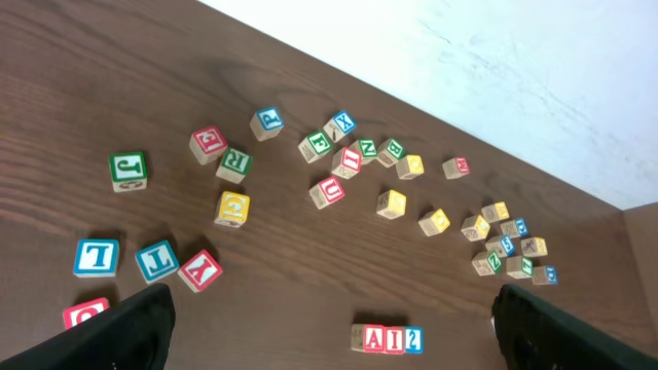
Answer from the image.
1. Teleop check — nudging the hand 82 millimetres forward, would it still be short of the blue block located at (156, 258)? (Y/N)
Y
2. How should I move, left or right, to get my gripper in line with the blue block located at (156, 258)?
left
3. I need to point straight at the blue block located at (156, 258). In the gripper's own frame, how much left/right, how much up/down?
left: 165 millimetres; down: 129 millimetres
